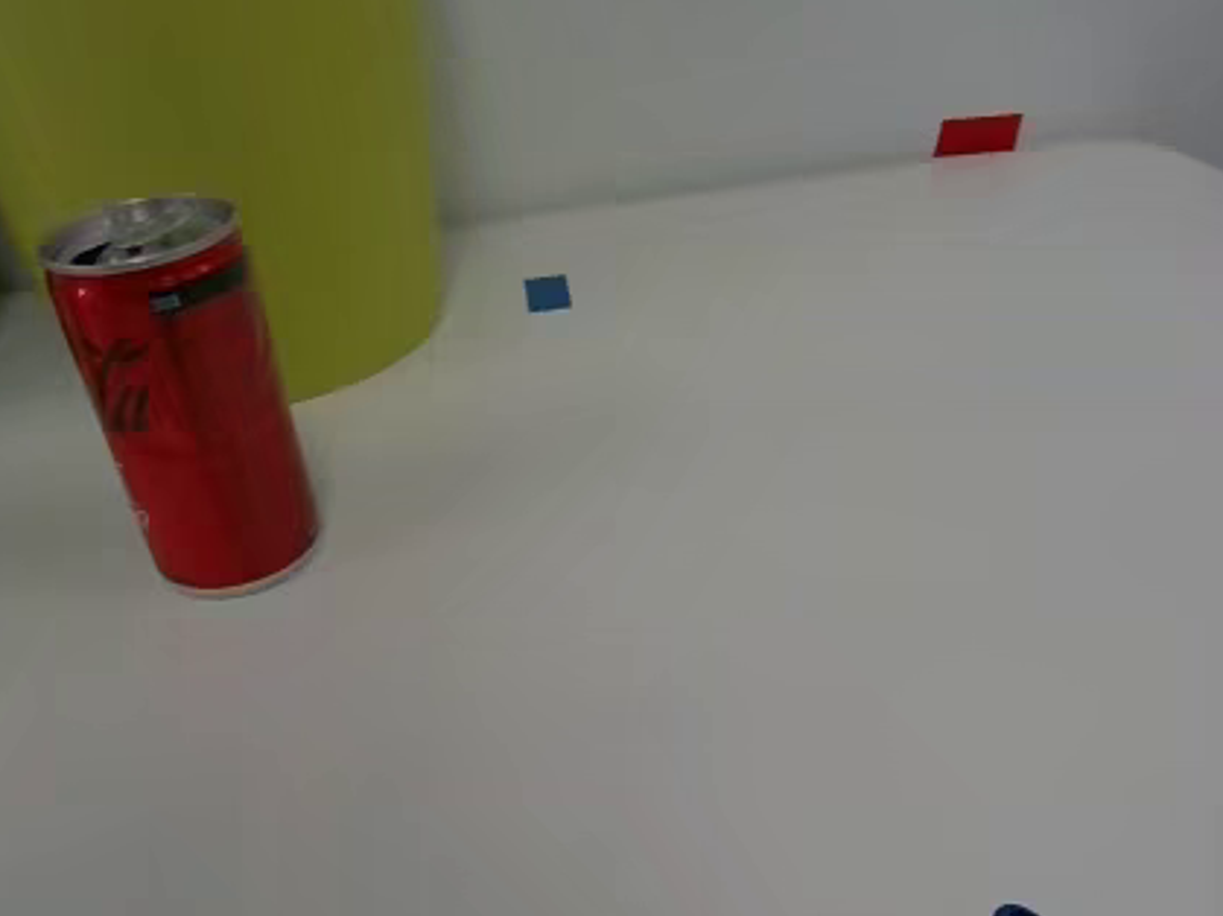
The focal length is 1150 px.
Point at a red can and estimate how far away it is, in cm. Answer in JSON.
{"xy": [185, 395], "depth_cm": 30.2}
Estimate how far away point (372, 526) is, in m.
0.367
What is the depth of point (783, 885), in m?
0.244
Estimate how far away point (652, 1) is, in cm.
53.4
